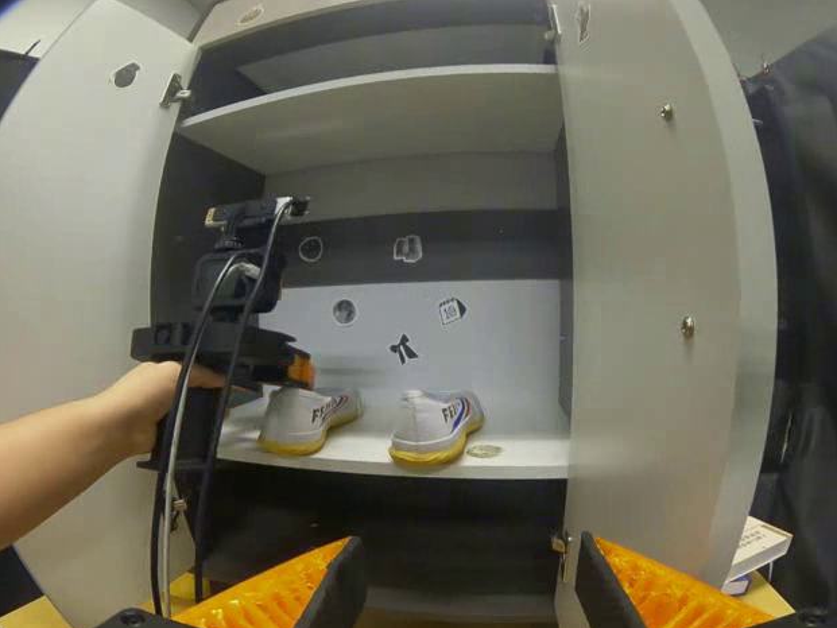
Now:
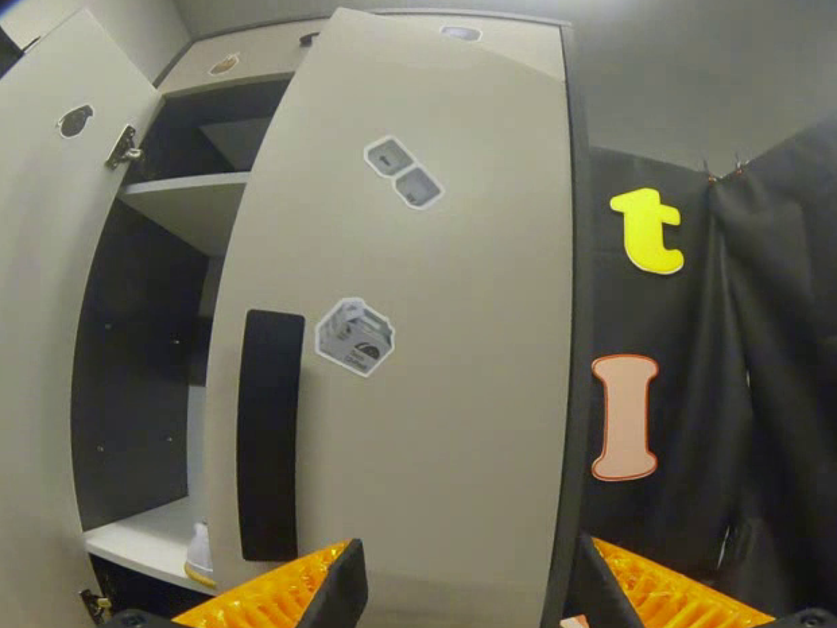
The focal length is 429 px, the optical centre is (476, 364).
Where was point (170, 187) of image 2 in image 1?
[224, 113]
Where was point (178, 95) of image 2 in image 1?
[213, 44]
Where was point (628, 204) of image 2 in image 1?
hidden
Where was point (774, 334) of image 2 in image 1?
[820, 219]
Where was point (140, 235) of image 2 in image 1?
[201, 159]
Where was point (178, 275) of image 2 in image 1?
[241, 189]
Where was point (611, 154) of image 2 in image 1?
hidden
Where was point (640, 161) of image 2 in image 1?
hidden
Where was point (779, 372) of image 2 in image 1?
[829, 256]
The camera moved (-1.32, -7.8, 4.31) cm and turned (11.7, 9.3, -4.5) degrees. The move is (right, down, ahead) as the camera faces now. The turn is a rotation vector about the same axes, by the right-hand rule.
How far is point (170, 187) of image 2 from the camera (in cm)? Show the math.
Same point in image 1: (224, 113)
Lens distortion: too large to triangulate
Estimated depth ~ 34.4 cm
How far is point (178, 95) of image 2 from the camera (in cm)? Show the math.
Same point in image 1: (213, 44)
Lens distortion: too large to triangulate
Estimated depth ~ 33.1 cm
